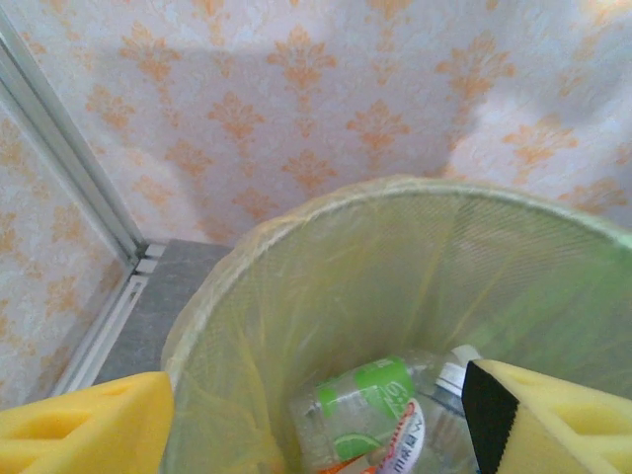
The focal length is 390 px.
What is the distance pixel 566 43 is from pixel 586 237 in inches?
6.24

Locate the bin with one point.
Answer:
[326,267]

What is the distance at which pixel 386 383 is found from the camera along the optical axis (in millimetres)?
295

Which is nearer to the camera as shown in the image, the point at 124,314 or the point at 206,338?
the point at 206,338

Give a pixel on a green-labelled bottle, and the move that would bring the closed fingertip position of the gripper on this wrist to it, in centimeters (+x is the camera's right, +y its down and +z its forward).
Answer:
(360, 400), offset (3.6, 8.8, 19.8)

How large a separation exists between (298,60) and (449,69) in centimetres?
12.4

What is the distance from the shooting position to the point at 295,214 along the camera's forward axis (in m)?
0.218

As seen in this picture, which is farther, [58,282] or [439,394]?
[58,282]

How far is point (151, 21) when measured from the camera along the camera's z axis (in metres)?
0.328

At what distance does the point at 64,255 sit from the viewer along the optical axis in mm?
491

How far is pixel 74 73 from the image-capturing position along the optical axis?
38.7cm

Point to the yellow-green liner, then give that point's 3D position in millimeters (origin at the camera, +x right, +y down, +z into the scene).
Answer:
(227,326), at (-42, 45, 196)

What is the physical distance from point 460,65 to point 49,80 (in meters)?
0.402

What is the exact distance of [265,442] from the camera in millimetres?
255

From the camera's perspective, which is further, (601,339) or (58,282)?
(58,282)

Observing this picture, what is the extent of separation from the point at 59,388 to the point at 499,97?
1.929 feet

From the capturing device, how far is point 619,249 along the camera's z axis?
0.201m

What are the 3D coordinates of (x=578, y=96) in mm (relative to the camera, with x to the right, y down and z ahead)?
(211, -112, 304)

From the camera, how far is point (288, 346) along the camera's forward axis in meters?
0.268

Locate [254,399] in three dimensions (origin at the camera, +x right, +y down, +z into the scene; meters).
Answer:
(-0.034, 0.096, 0.231)
